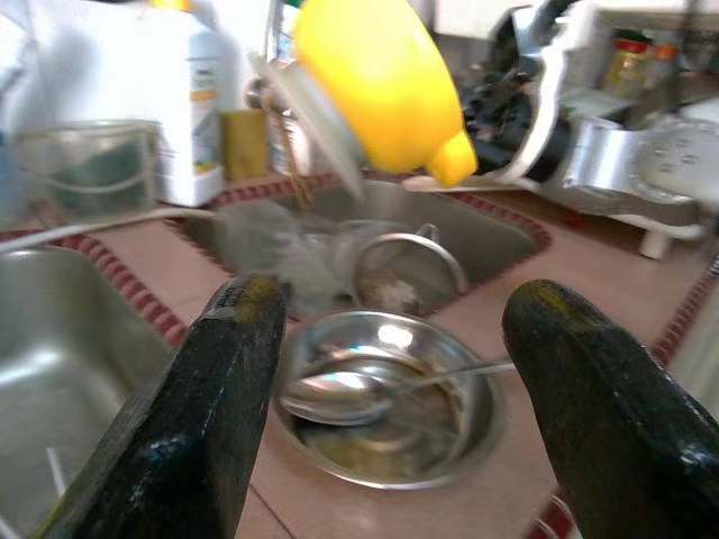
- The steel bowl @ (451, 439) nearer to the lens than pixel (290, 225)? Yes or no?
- yes
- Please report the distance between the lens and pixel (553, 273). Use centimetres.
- 49.4 cm
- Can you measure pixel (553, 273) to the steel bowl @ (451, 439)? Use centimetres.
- 28.4 cm
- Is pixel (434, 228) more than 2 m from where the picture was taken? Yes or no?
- no
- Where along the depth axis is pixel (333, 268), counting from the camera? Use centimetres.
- 65.3 cm
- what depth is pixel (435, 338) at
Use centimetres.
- 33.0 cm
